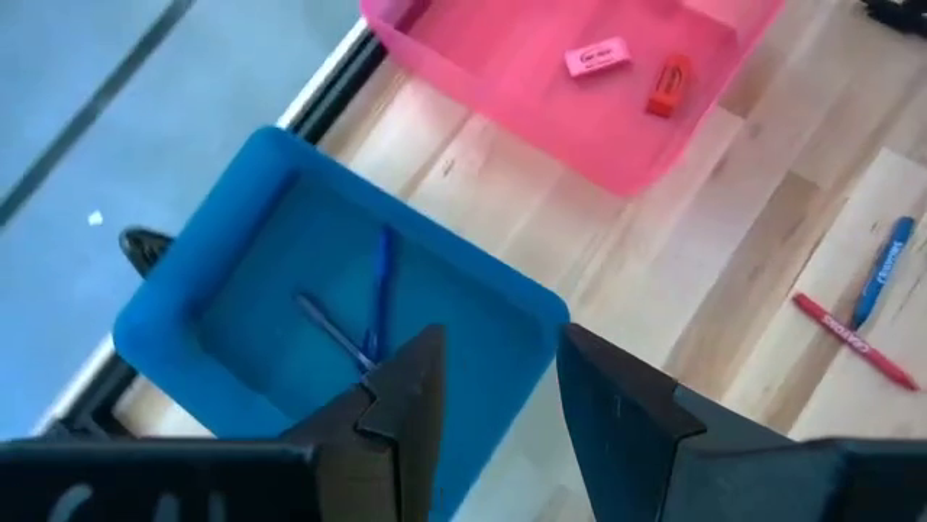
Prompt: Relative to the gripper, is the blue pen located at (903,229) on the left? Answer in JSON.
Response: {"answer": false}

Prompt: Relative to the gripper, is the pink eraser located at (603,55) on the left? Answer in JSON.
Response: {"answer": false}

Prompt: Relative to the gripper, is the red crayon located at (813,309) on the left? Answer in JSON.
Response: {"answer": false}

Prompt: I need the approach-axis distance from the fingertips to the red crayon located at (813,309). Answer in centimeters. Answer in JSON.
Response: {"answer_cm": 19.1}

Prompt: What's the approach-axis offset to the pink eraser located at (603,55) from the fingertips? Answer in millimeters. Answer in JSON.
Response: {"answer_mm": 310}

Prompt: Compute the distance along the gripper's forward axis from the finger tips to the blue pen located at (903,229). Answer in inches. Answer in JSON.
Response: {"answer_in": 8.4}

